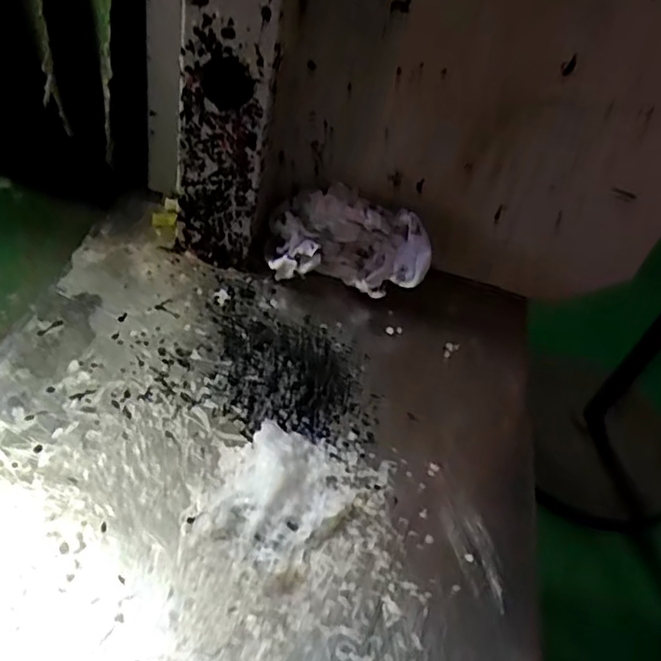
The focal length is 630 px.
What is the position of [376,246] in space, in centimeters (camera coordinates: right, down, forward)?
(2.4, -4.4, 32.8)

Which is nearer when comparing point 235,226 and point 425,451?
point 425,451

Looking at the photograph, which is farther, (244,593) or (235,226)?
(235,226)

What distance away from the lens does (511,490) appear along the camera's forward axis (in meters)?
0.266

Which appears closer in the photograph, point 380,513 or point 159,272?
point 380,513

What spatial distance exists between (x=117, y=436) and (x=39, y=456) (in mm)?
28

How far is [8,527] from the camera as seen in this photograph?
21.4 centimetres

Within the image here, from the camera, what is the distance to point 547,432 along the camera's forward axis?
1175mm

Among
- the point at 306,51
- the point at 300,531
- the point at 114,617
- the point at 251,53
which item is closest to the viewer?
the point at 114,617

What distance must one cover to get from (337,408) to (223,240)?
0.349 feet

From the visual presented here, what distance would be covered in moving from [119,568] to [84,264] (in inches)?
6.12

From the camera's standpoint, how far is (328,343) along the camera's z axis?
11.89 inches

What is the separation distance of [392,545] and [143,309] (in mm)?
154

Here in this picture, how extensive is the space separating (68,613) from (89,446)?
62mm

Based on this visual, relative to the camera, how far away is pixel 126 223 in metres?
0.334

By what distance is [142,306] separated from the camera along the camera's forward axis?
29.6 centimetres

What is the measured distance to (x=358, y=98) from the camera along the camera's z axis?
0.298 meters

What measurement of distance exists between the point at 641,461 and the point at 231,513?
3.734 feet

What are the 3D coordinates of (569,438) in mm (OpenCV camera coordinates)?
(445, 200, 1174)

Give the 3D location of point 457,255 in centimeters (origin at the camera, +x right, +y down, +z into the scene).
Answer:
(7.0, -4.2, 34.9)

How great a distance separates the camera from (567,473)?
1.149 metres

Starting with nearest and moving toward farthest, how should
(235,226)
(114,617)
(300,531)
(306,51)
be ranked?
1. (114,617)
2. (300,531)
3. (306,51)
4. (235,226)

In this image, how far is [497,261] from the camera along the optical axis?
341 millimetres
